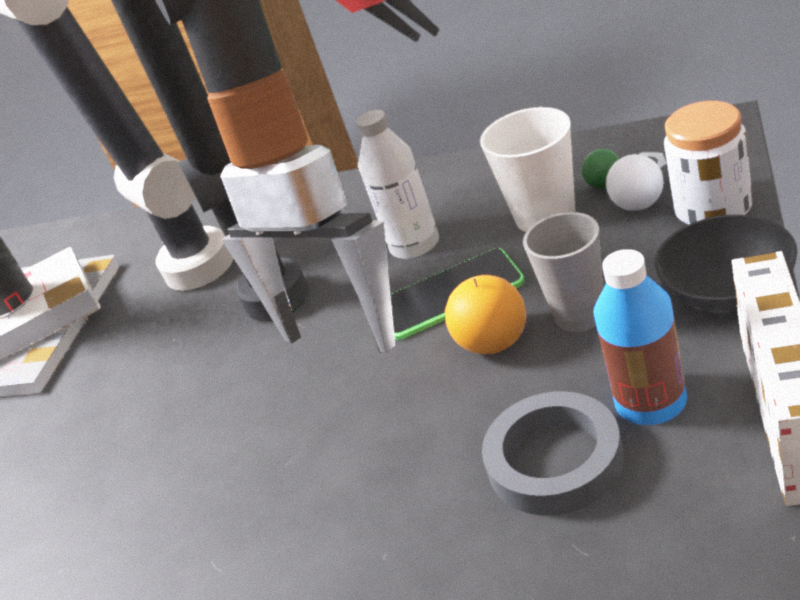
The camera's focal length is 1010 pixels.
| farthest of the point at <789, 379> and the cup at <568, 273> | the cup at <568, 273> |
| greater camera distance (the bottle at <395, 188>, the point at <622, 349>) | the bottle at <395, 188> |
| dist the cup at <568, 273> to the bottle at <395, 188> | 243 mm |
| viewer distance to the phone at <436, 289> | 1018 mm |
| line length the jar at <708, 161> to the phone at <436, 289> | 288 mm |
